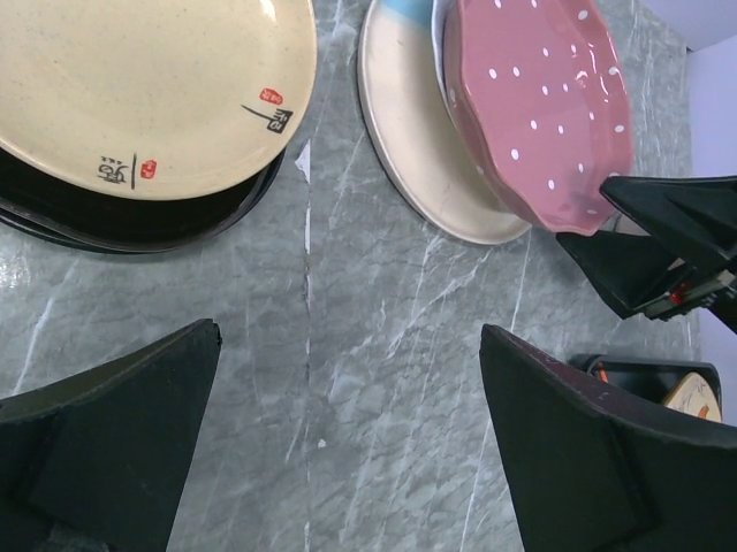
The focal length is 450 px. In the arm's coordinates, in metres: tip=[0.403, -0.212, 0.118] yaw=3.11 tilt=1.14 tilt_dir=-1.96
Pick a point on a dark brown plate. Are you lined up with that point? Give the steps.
Dark brown plate: pixel (150, 230)
Spot straight below the gripper: (235, 333)
Offset right in the picture ≈ -0.050 m
Offset up in the picture ≈ 0.040 m
Picture right, in the arm's axes = (cos(yaw), sin(yaw)) = (cos(3.11), sin(3.11)) = (-1.000, 0.032)
Picture up, in the arm's axes = (-sin(yaw), cos(yaw)) = (-0.032, -1.000)
Move = offset right × picture right + offset up × picture up = -0.050 × (-1.000, 0.032) + 0.040 × (-0.032, -1.000) = (0.049, -0.042) m
Target = tip + move = (0.403, -0.212) + (0.049, -0.042) = (0.452, -0.254) m
Length of the move = √(0.049² + (-0.042)²) = 0.065 m
Lined up (within 0.02 m)? 0.065 ≥ 0.02, so no
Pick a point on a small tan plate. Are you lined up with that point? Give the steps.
Small tan plate: pixel (138, 81)
Spot straight below the gripper: (235, 333)
Offset right in the picture ≈ -0.058 m
Offset up in the picture ≈ 0.105 m
Picture right, in the arm's axes = (cos(yaw), sin(yaw)) = (cos(3.11), sin(3.11)) = (-1.000, 0.032)
Picture up, in the arm's axes = (-sin(yaw), cos(yaw)) = (-0.032, -1.000)
Move = offset right × picture right + offset up × picture up = -0.058 × (-1.000, 0.032) + 0.105 × (-0.032, -1.000) = (0.055, -0.107) m
Target = tip + move = (0.403, -0.212) + (0.055, -0.107) = (0.458, -0.319) m
Length of the move = √(0.055² + (-0.107)²) = 0.120 m
Lined up (within 0.02 m)? 0.120 ≥ 0.02, so no
